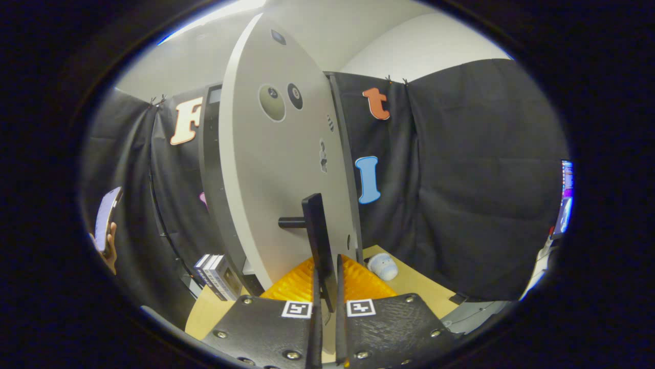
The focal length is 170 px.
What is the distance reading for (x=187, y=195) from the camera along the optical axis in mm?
458

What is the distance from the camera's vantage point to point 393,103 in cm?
63.3

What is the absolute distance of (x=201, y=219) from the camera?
18.92 inches

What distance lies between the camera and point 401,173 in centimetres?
65.8

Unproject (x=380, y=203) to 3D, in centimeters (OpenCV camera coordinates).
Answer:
(20.0, 5.8, 66.5)

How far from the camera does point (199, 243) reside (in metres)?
0.48

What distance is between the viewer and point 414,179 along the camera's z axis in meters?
0.69

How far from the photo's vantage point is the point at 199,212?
47.7cm

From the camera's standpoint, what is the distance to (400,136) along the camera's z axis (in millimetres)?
651

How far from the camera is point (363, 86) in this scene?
0.58 meters
